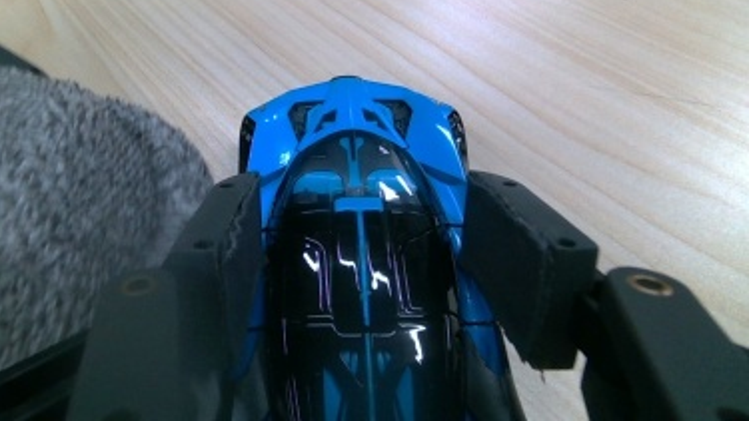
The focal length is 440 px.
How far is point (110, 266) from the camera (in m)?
0.101
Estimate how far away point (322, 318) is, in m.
0.078
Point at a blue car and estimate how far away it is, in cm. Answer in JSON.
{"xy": [382, 346], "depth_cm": 7.5}
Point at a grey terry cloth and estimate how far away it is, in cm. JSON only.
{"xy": [62, 212], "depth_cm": 9.4}
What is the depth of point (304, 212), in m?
0.092
